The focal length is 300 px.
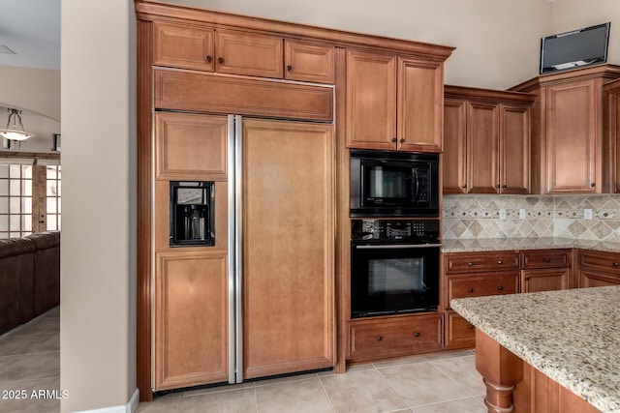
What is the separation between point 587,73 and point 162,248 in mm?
3853

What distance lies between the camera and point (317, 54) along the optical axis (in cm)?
224

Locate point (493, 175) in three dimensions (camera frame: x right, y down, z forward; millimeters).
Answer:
(1791, -302, 2967)

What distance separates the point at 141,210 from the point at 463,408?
240cm

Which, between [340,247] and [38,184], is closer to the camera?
[340,247]

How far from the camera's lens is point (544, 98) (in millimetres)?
2949

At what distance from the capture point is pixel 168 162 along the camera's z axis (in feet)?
6.48

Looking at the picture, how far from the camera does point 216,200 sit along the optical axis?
80.8 inches

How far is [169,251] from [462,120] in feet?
9.02

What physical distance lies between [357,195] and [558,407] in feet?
5.51

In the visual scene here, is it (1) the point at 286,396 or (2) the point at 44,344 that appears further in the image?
(2) the point at 44,344

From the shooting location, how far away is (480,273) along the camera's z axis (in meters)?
2.60

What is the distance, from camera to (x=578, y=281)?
2758mm

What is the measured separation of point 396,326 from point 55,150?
6.54 m

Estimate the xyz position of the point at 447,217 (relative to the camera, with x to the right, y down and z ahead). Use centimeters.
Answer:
(141, 11, 313)

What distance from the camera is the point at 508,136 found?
3.01 meters

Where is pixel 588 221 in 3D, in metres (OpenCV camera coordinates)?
(2.90, 0.15, 3.16)

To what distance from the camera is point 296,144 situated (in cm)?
218

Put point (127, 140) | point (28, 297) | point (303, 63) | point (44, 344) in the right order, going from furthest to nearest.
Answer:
point (28, 297), point (44, 344), point (303, 63), point (127, 140)

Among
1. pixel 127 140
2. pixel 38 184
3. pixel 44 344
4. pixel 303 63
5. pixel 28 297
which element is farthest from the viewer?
pixel 38 184

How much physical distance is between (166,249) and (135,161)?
596 millimetres

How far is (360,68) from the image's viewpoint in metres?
2.32
